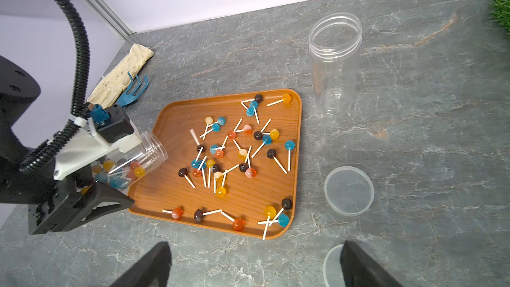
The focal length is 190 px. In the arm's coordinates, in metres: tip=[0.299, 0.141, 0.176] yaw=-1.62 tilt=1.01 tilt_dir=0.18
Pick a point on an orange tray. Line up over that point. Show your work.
Orange tray: at (172, 197)
Going straight down, the gripper lands at: (301, 259)
Error right in the image ~ -0.207 m
Error up in the image ~ 0.083 m
Image right, in the arm's axes = (cos(yaw), sin(yaw)) = (cos(-1.62), sin(-1.62)) = (-0.049, -0.999)
Image up, in the arm's axes = (-sin(yaw), cos(yaw)) = (0.999, -0.049)
Move = error right * image right + error up * image up = -0.207 * (-0.049, -0.999) + 0.083 * (0.999, -0.049) = (0.093, 0.203) m
New position = tip + move = (0.299, 0.141) + (0.093, 0.203) = (0.392, 0.344) m
Length of the move = sqrt(0.093**2 + 0.203**2) = 0.223 m
Lined up before the move (within 0.02 m)? 0.223 >= 0.02, so no
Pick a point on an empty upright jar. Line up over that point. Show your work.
Empty upright jar: at (334, 65)
Going straight down, the gripper lands at: (301, 259)
Error right in the image ~ 0.068 m
Error up in the image ~ 0.172 m
Image right, in the arm's axes = (cos(yaw), sin(yaw)) = (cos(-1.62), sin(-1.62)) = (-0.049, -0.999)
Image up, in the arm's axes = (-sin(yaw), cos(yaw)) = (0.999, -0.049)
Move = error right * image right + error up * image up = 0.068 * (-0.049, -0.999) + 0.172 * (0.999, -0.049) = (0.168, -0.076) m
New position = tip + move = (0.299, 0.141) + (0.168, -0.076) = (0.467, 0.065) m
Length of the move = sqrt(0.168**2 + (-0.076)**2) = 0.184 m
Lined up before the move (within 0.02 m)? 0.184 >= 0.02, so no
